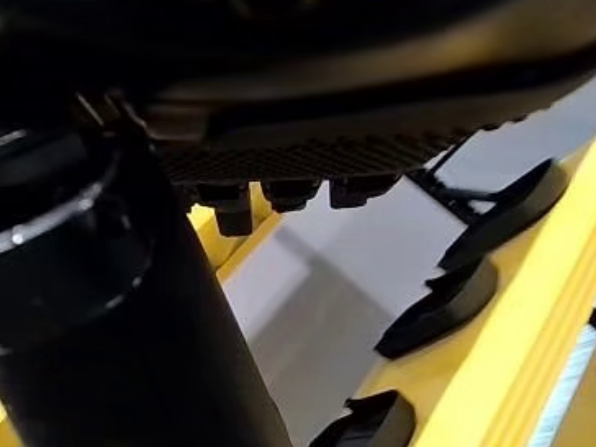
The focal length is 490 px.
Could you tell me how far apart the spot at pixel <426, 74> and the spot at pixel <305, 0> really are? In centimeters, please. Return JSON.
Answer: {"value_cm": 1.6}
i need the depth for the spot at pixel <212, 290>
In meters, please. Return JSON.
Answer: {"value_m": 0.069}
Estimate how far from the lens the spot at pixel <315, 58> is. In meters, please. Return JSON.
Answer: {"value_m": 0.056}
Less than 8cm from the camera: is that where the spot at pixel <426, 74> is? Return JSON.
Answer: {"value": true}
